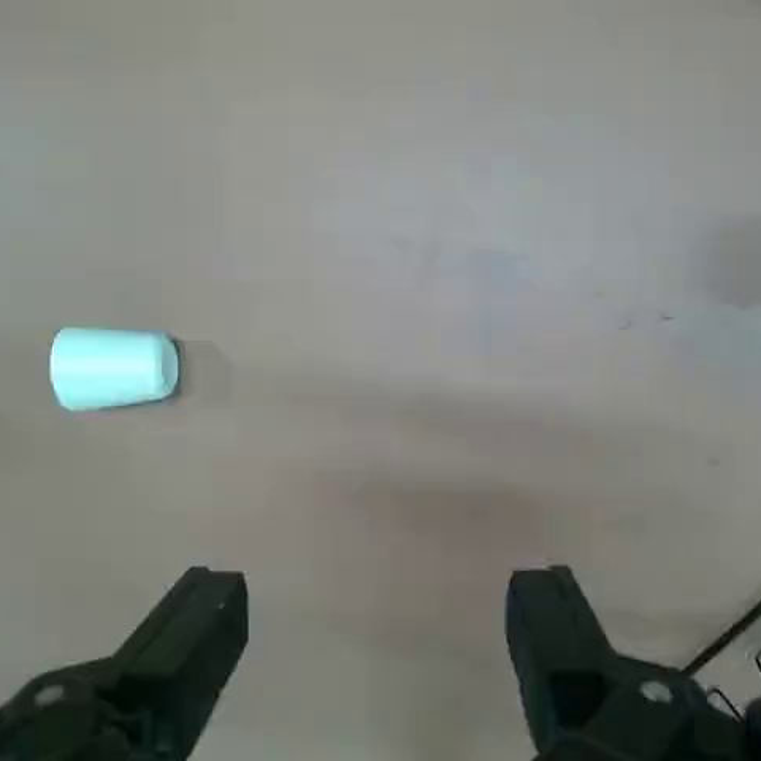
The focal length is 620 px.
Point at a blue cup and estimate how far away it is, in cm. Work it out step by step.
Location: (100, 368)
Edge pixels: (114, 330), (114, 406)
Span in pixels = 406 - 330 = 76 px
True span ~ 6.6 cm
Depth = focal length * true span / span in pixels = 620 * 6.6 / 76 = 53.8 cm
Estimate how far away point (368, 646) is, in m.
0.595
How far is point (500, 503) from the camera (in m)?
0.566
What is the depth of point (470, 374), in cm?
55.2
